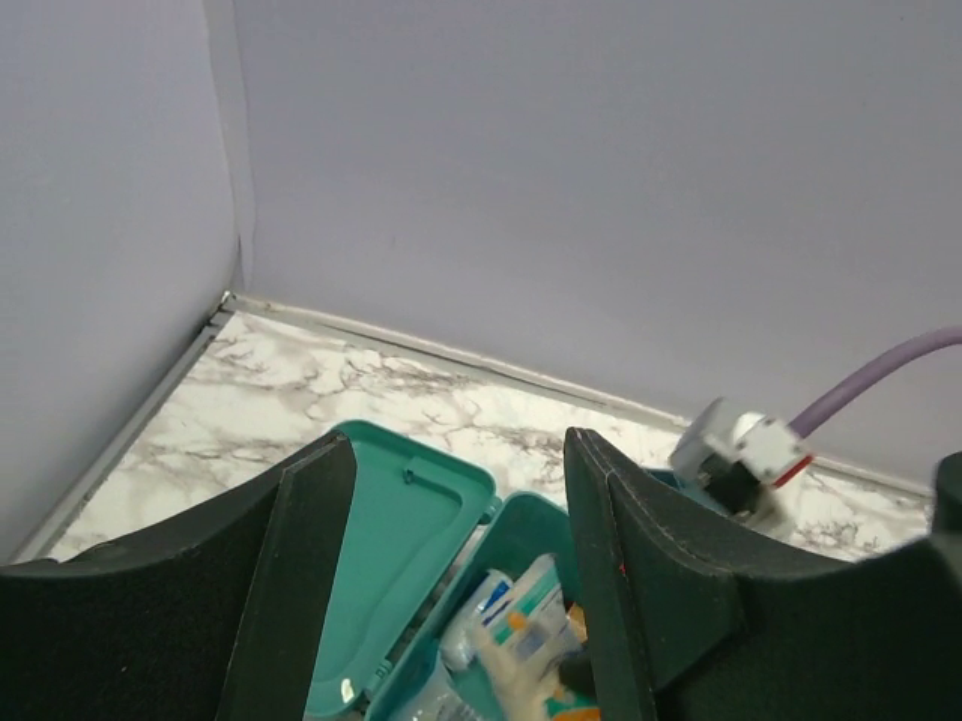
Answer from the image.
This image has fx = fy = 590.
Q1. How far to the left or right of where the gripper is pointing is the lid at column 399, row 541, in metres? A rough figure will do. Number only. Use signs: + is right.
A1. -0.06

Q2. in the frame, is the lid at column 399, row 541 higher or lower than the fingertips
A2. lower

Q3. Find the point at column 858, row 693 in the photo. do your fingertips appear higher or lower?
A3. higher

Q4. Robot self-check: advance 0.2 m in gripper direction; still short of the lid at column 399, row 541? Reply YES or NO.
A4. NO

